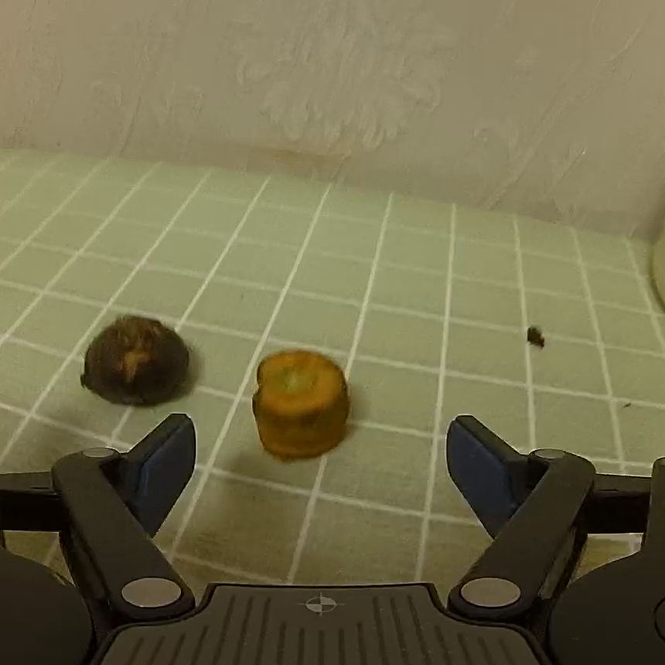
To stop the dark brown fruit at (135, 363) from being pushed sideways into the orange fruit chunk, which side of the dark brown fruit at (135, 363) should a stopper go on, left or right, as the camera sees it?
Right.
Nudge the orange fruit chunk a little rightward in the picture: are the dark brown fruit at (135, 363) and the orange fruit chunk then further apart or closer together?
Further apart.
